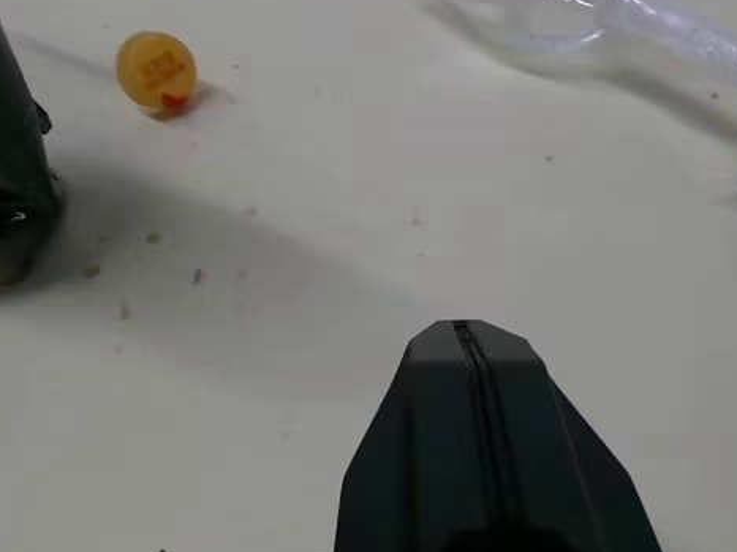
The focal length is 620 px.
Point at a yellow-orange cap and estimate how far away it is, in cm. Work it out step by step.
Pixel: (155, 67)
Opposite edges: (117, 71), (195, 71)
Apparent span = 195 - 117 = 78 px
Actual span ≈ 2.9 cm
Depth = focal length × actual span / apparent span = 620 × 2.9 / 78 = 23.1 cm
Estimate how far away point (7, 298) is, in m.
0.210
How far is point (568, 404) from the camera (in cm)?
7.3
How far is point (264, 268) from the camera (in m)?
0.216
